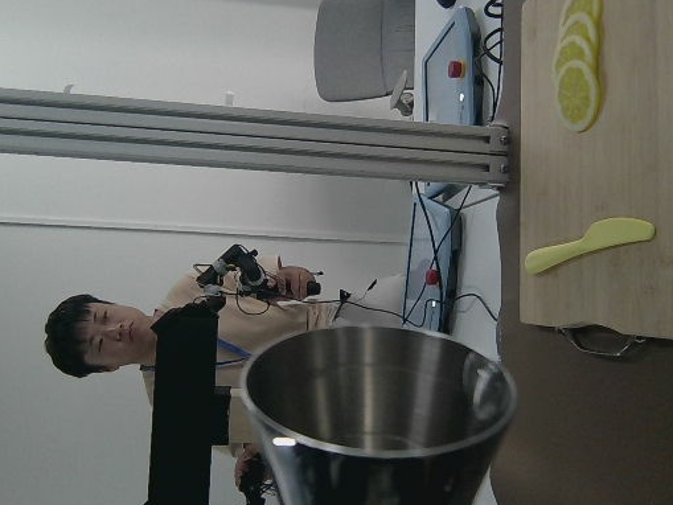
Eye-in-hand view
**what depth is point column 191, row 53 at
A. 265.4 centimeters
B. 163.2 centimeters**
A

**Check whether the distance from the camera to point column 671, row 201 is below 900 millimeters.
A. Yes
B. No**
A

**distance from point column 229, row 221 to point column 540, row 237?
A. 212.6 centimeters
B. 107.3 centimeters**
A

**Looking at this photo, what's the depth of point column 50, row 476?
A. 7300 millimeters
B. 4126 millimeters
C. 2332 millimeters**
C

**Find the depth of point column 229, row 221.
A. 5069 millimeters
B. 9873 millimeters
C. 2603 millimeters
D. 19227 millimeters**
C

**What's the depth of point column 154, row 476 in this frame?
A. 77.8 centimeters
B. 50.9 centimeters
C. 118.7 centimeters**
C

